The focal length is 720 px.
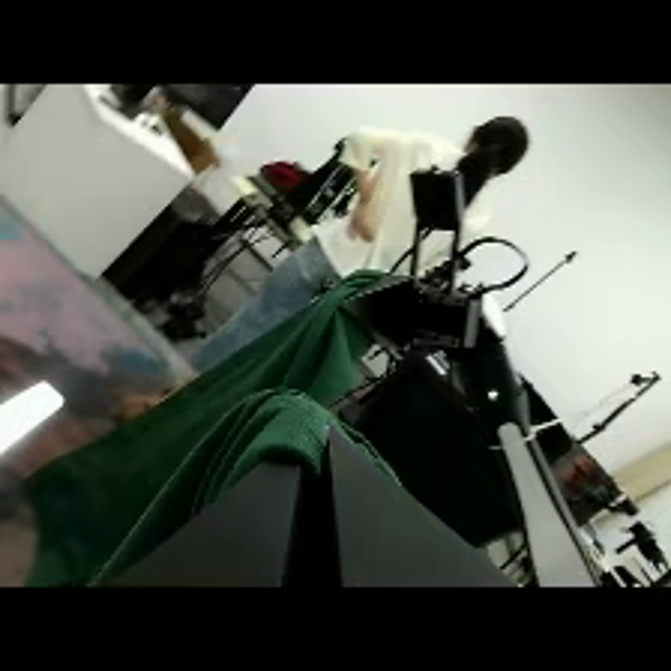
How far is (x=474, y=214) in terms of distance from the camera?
7.529 feet

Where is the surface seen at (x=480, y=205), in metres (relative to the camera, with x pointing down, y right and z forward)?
(-0.453, 0.540, 2.309)

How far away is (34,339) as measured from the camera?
3.186 feet

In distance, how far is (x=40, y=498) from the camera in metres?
0.773

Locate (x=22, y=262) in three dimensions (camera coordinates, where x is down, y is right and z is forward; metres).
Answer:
(-0.127, -0.436, 1.083)

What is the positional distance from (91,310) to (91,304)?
0.66 inches

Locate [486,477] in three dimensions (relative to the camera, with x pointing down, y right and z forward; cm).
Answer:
(30.9, 40.9, 168.9)

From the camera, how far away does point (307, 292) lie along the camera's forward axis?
2371mm

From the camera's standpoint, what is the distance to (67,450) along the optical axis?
2.842ft

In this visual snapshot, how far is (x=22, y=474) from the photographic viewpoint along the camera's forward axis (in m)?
0.785

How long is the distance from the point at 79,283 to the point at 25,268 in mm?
105

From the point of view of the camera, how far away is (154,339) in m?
1.242

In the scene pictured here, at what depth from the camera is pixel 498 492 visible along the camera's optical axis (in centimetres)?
168.6

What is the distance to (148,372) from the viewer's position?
1150 mm
